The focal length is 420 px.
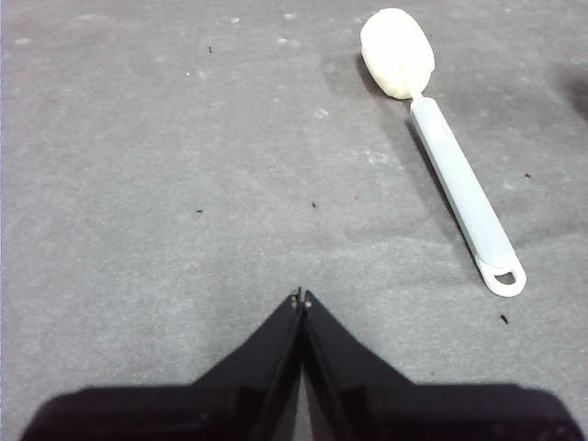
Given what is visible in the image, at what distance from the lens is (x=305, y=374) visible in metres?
0.12

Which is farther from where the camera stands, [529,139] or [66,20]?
[66,20]

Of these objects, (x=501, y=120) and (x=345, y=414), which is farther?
(x=501, y=120)

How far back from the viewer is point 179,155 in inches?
12.22

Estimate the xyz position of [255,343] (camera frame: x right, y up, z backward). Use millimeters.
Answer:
(-10, -28, -95)

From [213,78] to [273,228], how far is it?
8.30 inches

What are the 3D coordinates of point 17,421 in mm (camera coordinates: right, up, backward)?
(-121, -85, -177)

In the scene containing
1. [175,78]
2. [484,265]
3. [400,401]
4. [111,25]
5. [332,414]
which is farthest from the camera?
[111,25]

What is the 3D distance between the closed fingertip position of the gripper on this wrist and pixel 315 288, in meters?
0.09

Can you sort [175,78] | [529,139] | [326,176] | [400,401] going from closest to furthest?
[400,401] < [326,176] < [529,139] < [175,78]

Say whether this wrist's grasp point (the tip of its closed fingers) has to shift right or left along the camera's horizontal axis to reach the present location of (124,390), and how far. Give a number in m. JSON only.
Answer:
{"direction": "left", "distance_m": 0.024}

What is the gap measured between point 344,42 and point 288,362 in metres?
0.42

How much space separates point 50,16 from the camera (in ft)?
1.73

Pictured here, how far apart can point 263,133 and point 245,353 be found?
0.26 m

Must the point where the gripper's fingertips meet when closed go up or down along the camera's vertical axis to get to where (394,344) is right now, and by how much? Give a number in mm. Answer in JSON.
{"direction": "down", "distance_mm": 32}

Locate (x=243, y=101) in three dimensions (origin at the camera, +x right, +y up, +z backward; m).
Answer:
(-0.050, 0.105, -0.365)

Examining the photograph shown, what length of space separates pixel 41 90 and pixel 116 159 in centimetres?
15.0

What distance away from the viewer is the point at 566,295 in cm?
21.5

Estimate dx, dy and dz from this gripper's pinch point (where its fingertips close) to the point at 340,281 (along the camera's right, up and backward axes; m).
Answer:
(0.021, -0.006, -0.092)

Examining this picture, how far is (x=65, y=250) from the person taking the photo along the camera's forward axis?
0.24 meters

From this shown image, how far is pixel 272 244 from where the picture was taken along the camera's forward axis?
0.24 m

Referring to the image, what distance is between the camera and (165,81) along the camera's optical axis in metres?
0.40

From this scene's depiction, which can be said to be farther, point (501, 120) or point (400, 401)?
point (501, 120)

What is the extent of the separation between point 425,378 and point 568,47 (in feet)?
1.35

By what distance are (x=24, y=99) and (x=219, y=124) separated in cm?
18.8

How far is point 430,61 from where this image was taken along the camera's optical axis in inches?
13.64

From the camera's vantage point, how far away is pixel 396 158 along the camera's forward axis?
0.989 feet
